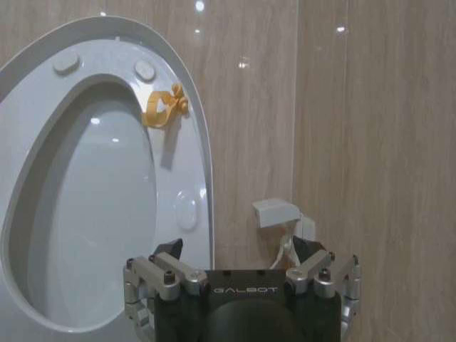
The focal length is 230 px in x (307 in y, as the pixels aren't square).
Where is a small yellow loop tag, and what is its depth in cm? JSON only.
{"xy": [176, 102], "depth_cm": 36.0}
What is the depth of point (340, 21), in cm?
60.4
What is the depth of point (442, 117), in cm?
33.5
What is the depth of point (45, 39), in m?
0.406
